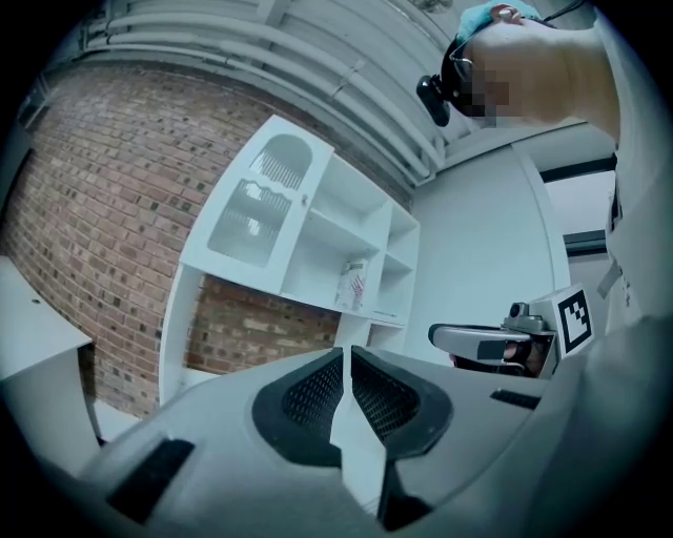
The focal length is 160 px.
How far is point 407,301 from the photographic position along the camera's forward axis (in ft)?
2.734

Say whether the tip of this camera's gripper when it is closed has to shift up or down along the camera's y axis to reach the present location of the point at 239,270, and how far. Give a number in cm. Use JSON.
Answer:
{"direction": "up", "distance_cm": 4.8}

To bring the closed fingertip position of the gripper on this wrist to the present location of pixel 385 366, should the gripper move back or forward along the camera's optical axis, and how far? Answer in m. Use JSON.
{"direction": "back", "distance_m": 0.029}

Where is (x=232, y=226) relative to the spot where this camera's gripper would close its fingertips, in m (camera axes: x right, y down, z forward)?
(-0.317, -0.176, 0.292)

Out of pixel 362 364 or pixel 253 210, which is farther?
pixel 253 210

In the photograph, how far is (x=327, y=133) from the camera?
38.82 inches

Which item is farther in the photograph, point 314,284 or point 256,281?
point 314,284

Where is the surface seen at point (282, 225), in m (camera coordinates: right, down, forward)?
(-0.180, -0.136, 0.472)

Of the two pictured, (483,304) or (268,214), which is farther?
(483,304)

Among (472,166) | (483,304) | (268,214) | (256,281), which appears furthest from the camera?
(472,166)

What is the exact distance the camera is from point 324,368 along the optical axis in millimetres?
86

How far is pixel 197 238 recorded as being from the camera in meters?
0.339

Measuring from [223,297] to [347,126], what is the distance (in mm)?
1417

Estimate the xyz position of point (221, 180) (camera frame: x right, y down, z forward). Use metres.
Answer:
(-0.354, -0.265, 0.374)

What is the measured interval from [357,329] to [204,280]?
72.3 cm

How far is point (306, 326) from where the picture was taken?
814 mm

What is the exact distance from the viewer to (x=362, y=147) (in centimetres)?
115.8

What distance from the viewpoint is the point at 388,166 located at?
128.1 cm

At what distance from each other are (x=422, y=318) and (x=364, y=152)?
1.413 metres

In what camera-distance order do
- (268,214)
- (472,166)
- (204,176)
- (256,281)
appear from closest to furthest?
(256,281)
(268,214)
(204,176)
(472,166)

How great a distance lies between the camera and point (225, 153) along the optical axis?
0.621m

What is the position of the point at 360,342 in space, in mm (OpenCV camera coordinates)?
(89, 324, 660)

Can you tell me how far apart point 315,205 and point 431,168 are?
1089mm

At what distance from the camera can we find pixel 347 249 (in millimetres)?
828

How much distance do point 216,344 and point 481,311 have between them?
4.618ft

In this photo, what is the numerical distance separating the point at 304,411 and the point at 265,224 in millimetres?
489

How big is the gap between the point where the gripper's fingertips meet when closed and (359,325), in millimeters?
632
